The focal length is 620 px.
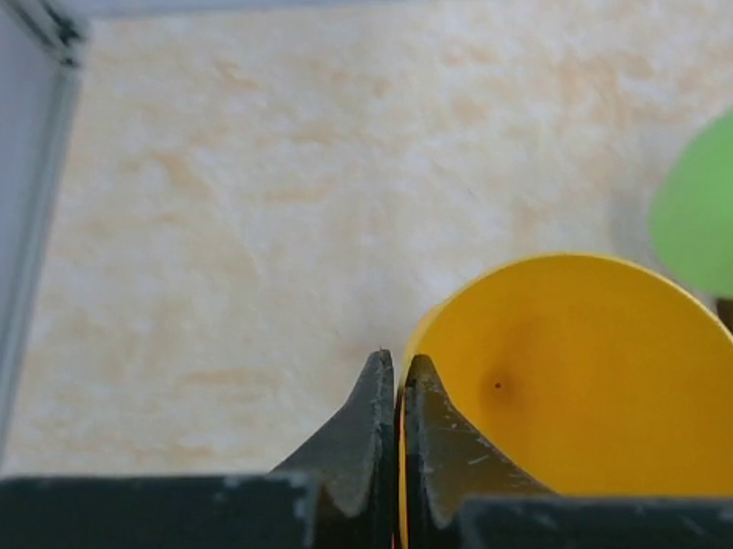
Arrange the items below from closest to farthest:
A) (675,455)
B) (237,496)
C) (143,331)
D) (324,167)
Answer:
(237,496) < (675,455) < (143,331) < (324,167)

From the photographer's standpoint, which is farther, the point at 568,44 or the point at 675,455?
the point at 568,44

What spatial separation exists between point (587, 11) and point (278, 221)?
0.31 metres

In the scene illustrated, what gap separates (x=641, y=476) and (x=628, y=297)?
4.8cm

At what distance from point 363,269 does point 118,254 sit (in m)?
0.19

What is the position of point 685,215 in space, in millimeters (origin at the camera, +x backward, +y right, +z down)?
(-289, 155, -29)

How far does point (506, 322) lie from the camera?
0.17 metres

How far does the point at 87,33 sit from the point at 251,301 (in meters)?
0.32

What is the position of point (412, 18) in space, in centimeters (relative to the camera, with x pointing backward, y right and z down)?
(-52.2, 3.9, -21.7)

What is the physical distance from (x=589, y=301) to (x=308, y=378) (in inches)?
11.22

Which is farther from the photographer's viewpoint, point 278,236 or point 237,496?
point 278,236

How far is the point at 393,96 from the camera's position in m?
0.49

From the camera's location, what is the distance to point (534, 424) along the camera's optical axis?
0.597 feet

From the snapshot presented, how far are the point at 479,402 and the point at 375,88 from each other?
369mm

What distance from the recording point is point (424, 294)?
0.43 metres

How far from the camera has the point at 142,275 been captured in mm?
466

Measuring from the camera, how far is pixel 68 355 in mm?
451

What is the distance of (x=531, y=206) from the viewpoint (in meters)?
0.45

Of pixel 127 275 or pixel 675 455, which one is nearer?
pixel 675 455

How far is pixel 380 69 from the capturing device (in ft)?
1.66

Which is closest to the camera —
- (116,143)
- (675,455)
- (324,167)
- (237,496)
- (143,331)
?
(237,496)

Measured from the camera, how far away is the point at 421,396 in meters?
0.11

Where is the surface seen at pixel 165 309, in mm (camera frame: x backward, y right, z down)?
(-454, -146, 26)
